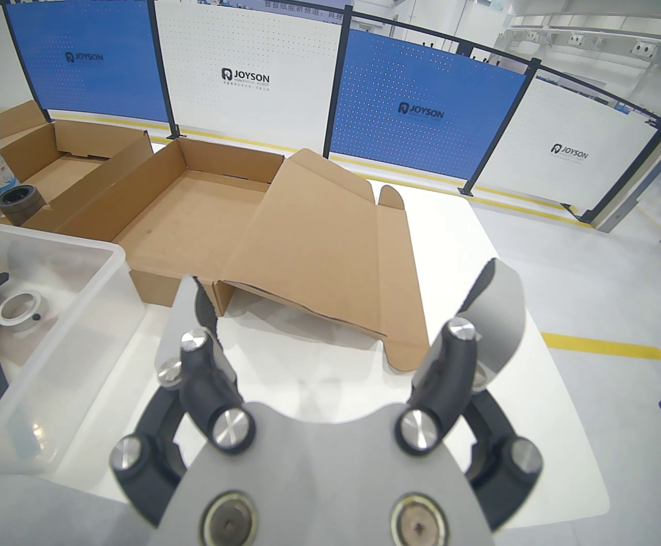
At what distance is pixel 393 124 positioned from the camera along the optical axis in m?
2.153

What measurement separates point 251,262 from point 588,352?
77.33 inches

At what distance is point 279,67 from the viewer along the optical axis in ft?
6.319

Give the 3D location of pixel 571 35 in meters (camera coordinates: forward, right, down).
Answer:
(2.077, 2.356, -2.216)

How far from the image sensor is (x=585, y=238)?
7.285 ft

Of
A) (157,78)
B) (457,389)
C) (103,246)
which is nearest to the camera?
(457,389)

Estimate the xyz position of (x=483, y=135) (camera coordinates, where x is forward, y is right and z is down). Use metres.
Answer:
(2.128, 1.366, -1.126)

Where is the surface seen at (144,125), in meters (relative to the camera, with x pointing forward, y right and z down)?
(2.315, -1.830, -1.354)

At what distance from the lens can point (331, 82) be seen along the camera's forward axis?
1.979 m

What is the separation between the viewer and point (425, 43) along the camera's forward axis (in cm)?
181.3

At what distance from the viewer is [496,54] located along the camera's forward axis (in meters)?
1.771

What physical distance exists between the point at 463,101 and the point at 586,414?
88.34 inches

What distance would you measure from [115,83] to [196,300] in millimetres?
3160

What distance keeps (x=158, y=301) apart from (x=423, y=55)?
2.372m

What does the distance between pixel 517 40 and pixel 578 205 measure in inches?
70.68

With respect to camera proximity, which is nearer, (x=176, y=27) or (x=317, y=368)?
(x=317, y=368)

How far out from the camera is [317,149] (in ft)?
7.816

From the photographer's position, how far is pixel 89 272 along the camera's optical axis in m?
0.259

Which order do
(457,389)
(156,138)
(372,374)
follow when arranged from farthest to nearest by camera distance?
(156,138) → (372,374) → (457,389)

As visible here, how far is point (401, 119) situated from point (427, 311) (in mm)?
2252

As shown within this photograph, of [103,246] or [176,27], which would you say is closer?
[103,246]

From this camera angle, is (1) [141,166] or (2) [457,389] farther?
(1) [141,166]

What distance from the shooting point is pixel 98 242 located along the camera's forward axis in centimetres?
22.9
